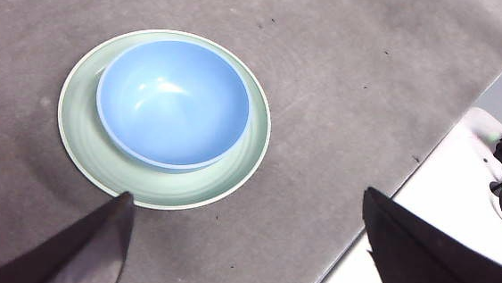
**Question:** Say whether the arm needs to shift left or right to align with the green plate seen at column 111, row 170. Tell me briefly.
**Answer:** Confirmed: left.

**Question:** Tell me the sideways offset of the blue bowl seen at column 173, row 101 relative to the end effector. Answer in centimetres. Tell me briefly.
**Answer:** I'd say 8.0 centimeters left.

**Question:** How far in front of the end effector tip, along its axis, is the green plate in centimetres? Tell me briefly.
**Answer:** Around 20.9 centimeters to go.

